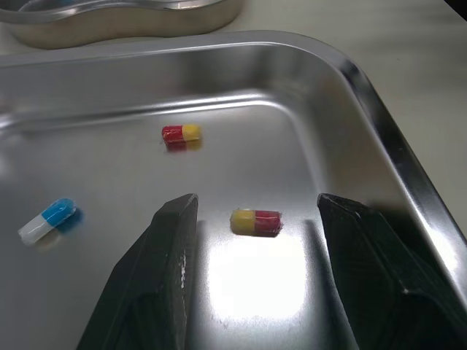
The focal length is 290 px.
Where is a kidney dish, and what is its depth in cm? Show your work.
Location: (147, 28)
Edge pixels: (6, 24), (225, 24)
Span in pixels = 225 - 6 = 219 px
Real span: about 13.2 cm
Depth = focal length * real span / span in pixels = 290 * 13.2 / 219 = 17.5 cm
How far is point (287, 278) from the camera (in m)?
0.103
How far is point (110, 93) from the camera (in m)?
0.142
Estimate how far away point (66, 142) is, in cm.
14.4
